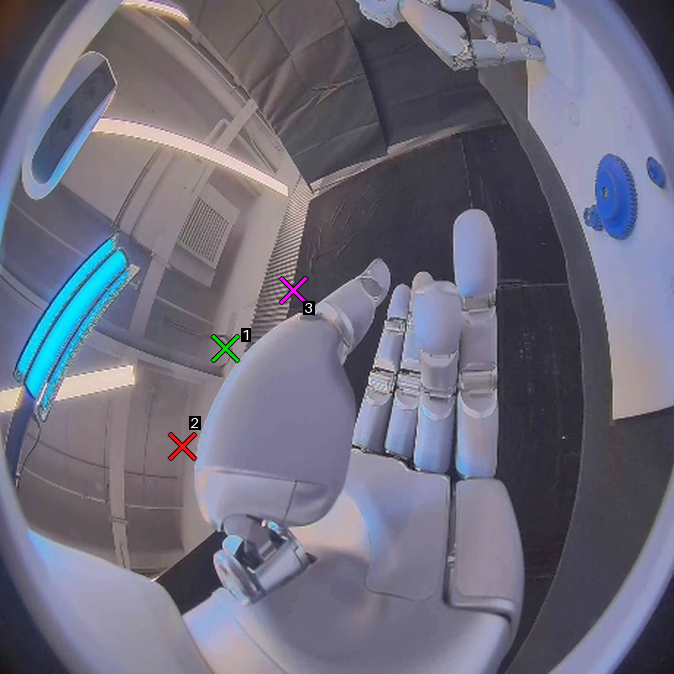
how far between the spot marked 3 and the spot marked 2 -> Just about 5.0 ft.
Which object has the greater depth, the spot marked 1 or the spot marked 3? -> The spot marked 1 is deeper.
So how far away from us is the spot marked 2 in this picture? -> I'd estimate 4.5 ft.
